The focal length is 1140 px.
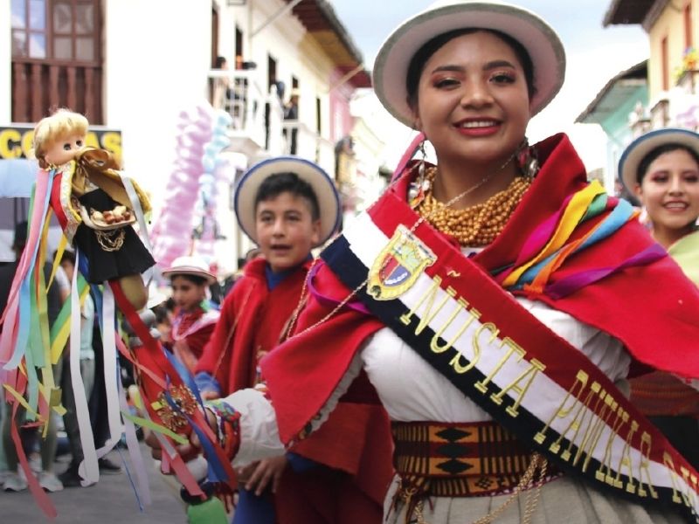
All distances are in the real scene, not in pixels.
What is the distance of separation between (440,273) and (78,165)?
3.11 ft

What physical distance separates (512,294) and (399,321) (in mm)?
275

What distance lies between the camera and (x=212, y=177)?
1182 centimetres

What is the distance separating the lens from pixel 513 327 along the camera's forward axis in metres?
2.61

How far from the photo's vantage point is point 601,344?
8.66ft

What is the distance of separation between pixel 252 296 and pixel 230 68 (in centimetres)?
1745

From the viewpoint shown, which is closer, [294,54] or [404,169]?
[404,169]

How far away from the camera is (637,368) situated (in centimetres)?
280

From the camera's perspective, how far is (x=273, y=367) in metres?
3.00

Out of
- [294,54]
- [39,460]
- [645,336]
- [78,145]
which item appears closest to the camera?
[645,336]

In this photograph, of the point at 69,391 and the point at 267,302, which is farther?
the point at 267,302

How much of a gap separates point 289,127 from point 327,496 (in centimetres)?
2430

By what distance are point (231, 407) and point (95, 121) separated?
49.3 ft

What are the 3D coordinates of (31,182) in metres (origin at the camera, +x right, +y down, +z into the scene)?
(-0.84, -0.21, 3.04)

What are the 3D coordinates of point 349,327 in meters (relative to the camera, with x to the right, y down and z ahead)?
(0.00, 0.16, 2.83)

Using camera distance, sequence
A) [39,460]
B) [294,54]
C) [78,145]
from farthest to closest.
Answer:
1. [294,54]
2. [39,460]
3. [78,145]

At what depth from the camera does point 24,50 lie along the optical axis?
54.7ft

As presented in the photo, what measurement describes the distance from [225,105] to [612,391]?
61.4 feet

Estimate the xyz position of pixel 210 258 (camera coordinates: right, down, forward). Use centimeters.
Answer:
(-147, -3, 1209)

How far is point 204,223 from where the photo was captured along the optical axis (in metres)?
12.2

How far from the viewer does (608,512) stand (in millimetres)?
2561

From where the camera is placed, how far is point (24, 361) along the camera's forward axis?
288 cm

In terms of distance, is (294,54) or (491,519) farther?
(294,54)
